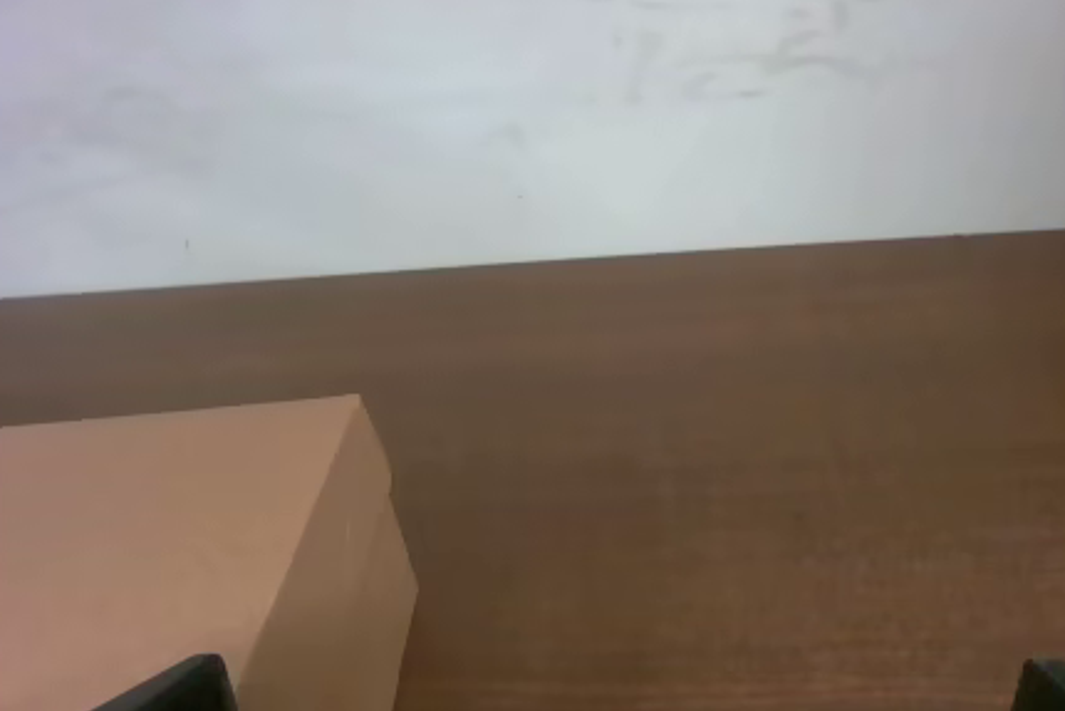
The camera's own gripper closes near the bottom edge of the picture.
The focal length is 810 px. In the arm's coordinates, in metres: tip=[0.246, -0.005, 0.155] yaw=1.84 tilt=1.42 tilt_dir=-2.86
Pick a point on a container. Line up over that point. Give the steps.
Container: pixel (92, 578)
Going straight down, the gripper lands: below the picture
Offset right in the picture ≈ -0.149 m
Offset up in the picture ≈ 0.091 m
Picture right, in the arm's axes = (cos(yaw), sin(yaw)) = (cos(1.84), sin(1.84)) = (-0.266, 0.964)
Picture up, in the arm's axes = (-sin(yaw), cos(yaw)) = (-0.964, -0.266)
Move = offset right · picture right + offset up · picture up = -0.149 · (-0.266, 0.964) + 0.091 · (-0.964, -0.266) = (-0.048, -0.168) m
Goal = tip + move = (0.246, -0.005) + (-0.048, -0.168) = (0.198, -0.173) m
Length of the move = √((-0.048)² + (-0.168)²) = 0.175 m
Lined up before moving (within 0.02 m)? 0.175 ≥ 0.02, so no
